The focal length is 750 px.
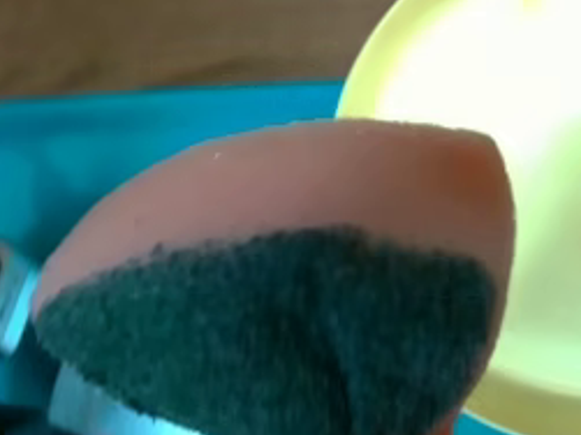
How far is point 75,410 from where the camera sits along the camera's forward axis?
0.375 metres

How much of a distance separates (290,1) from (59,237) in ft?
0.530

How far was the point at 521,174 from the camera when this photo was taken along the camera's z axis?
10.74 inches

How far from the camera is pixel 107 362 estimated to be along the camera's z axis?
0.086m

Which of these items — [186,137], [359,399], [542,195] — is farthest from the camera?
[186,137]

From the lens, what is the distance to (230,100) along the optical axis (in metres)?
0.326

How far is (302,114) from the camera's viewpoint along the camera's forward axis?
1.037 feet

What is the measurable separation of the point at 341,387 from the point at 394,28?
220 mm

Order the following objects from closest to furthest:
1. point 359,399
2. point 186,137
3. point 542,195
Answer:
1. point 359,399
2. point 542,195
3. point 186,137

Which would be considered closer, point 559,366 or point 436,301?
point 436,301

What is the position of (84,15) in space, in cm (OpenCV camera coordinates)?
(-9.9, -9.8, 37.0)

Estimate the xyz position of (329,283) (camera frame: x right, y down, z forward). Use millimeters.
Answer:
(4, 7, 77)

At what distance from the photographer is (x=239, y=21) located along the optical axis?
335 mm

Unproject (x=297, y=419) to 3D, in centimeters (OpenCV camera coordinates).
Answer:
(0.1, 2.1, 7.8)

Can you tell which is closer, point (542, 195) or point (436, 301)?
point (436, 301)

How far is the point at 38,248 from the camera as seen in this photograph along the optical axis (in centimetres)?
38.3

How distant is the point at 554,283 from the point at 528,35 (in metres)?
0.091

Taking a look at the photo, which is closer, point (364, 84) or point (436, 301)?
point (436, 301)

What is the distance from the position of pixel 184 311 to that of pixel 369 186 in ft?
0.079

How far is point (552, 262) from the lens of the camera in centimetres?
27.2

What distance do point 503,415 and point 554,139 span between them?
0.340ft

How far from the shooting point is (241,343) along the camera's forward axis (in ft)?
0.257

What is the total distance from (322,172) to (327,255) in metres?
0.012
